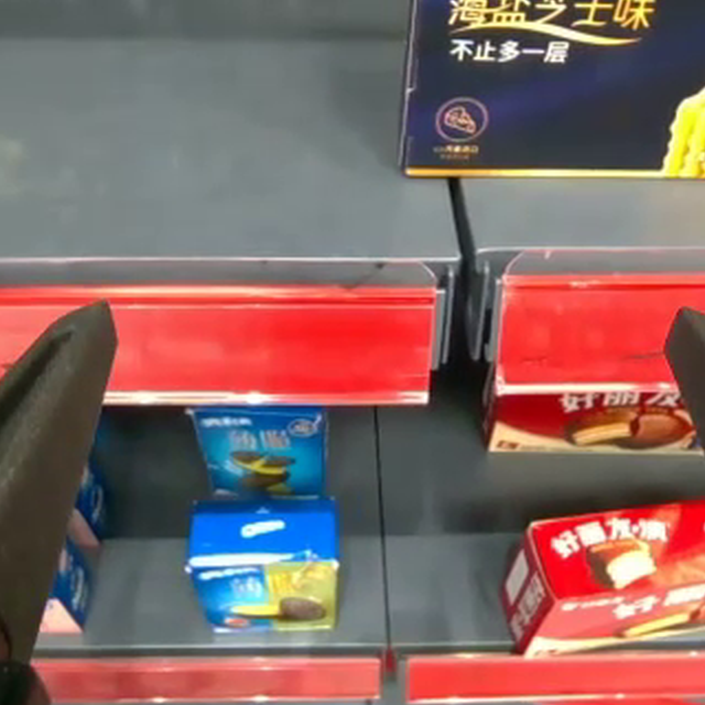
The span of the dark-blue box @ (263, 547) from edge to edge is 10.2 centimeters.
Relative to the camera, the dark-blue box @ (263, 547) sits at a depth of 49.5 centimeters.
